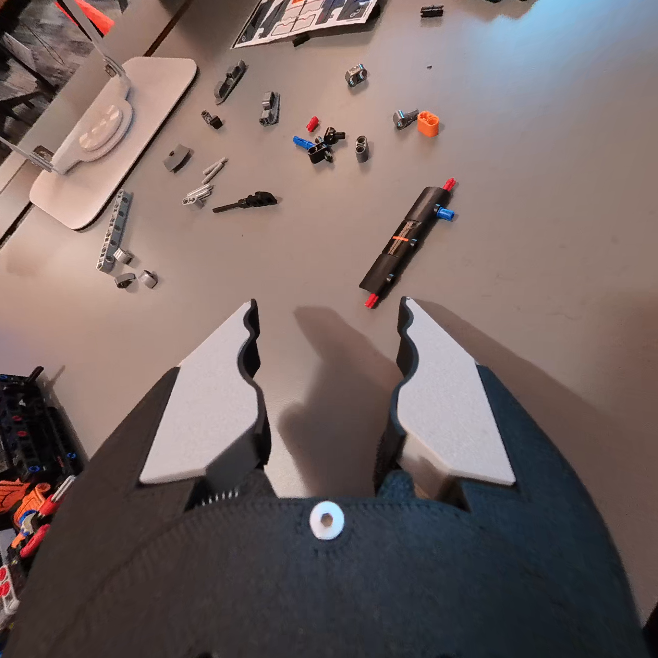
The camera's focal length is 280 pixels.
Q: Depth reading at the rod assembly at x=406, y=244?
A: 0.154 m
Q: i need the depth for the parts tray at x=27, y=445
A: 0.187 m
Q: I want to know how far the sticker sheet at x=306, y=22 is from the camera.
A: 0.248 m
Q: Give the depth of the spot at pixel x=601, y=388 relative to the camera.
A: 0.114 m
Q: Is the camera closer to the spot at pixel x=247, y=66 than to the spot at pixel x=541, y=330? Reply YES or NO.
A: NO
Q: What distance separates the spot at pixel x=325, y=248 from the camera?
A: 0.180 m
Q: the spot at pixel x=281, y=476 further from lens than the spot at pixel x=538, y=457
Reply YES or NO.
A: YES
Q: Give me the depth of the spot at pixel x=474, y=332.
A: 0.136 m
